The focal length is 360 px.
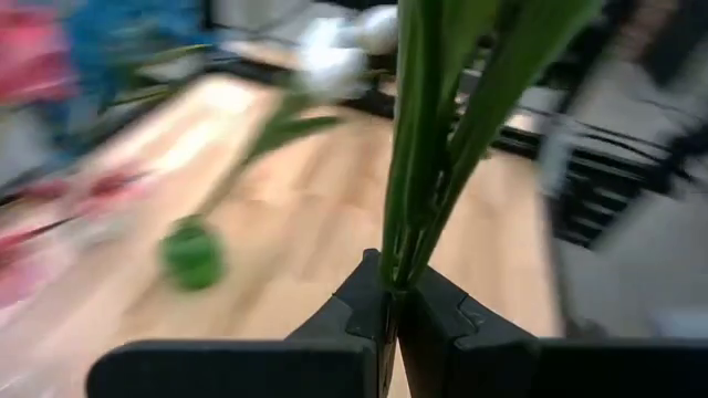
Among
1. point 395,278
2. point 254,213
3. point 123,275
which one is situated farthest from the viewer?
point 254,213

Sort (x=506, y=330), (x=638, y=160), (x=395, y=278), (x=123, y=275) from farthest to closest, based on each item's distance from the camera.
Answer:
1. (x=638, y=160)
2. (x=123, y=275)
3. (x=395, y=278)
4. (x=506, y=330)

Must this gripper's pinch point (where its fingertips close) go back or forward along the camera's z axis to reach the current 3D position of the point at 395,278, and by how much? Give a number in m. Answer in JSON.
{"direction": "back", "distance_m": 0.025}

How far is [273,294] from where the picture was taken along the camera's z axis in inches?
16.99

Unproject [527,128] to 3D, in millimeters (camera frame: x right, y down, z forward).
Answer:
(366, -159, 768)

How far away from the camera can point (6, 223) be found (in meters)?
0.443

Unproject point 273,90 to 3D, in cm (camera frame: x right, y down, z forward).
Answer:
(-17.9, -24.1, 76.9)

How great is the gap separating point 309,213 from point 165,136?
0.972 ft

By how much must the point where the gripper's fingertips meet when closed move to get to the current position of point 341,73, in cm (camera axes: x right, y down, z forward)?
(-2.2, -11.3, 15.1)

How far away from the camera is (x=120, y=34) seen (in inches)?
12.08

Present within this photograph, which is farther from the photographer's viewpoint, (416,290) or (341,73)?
(341,73)

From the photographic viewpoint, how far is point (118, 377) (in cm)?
3.6

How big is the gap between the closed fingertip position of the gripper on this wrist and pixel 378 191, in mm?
483

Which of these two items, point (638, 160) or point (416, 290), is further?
point (638, 160)

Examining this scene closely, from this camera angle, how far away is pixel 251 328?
398 millimetres

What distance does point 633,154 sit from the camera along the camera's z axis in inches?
29.68

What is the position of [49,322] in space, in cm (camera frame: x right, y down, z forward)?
(-32.1, 12.5, 36.9)

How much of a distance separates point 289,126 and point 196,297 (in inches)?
9.76

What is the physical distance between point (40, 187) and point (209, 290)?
298mm

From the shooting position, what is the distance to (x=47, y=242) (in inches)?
17.04

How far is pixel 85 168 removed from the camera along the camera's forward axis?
0.528m

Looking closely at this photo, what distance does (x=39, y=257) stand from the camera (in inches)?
16.48

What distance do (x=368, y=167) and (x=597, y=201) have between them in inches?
19.48

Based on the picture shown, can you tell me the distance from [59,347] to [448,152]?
452mm

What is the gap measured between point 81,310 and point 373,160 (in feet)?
1.513

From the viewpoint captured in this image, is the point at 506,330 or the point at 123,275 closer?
the point at 506,330

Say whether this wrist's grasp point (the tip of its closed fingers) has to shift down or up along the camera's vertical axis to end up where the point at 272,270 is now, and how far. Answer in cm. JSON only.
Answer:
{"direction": "down", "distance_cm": 6.7}
